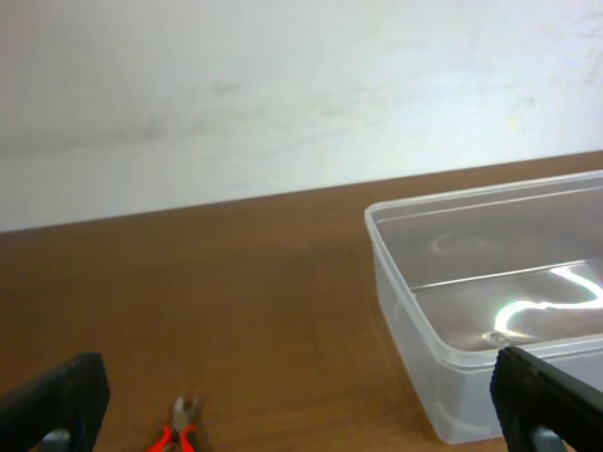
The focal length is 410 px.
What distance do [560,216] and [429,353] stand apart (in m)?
0.247

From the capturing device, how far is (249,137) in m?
0.604

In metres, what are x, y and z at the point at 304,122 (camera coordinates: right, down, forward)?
(0.004, -0.152, 0.601)

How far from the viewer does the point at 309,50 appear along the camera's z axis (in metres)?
0.555

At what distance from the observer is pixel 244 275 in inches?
18.30

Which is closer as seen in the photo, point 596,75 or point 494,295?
point 494,295

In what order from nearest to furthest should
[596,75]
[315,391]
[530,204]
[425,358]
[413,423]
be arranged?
1. [425,358]
2. [413,423]
3. [315,391]
4. [530,204]
5. [596,75]

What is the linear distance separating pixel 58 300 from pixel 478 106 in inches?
24.53

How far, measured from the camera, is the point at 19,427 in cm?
6.7

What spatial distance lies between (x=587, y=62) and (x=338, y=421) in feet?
2.073

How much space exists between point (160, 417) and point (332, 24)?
0.499 m

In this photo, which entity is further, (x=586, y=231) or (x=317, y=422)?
(x=586, y=231)

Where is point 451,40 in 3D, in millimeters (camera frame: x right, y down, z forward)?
(210, -259, 567)

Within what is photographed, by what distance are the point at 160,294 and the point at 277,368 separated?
0.178 metres

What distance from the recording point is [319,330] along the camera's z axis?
37.6 cm

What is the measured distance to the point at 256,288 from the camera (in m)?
0.444

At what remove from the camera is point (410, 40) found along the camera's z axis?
56.2 cm

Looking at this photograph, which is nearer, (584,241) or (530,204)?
(530,204)

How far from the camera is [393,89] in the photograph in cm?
59.1

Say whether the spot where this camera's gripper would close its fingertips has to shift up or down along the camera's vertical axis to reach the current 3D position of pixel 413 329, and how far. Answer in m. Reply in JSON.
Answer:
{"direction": "down", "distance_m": 0.032}

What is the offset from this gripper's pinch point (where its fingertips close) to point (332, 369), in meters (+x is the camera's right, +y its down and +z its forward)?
(0.026, 0.085, 0.241)

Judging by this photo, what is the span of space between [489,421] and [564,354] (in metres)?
0.067

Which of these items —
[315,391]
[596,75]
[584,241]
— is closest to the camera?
[315,391]

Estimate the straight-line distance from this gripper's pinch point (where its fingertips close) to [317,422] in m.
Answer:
0.229

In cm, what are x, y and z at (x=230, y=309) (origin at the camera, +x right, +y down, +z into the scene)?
(-7.2, 8.5, 41.6)

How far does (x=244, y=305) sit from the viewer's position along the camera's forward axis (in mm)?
418

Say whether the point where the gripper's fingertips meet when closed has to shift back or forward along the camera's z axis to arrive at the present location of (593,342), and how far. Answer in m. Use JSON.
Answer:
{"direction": "forward", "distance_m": 0.125}
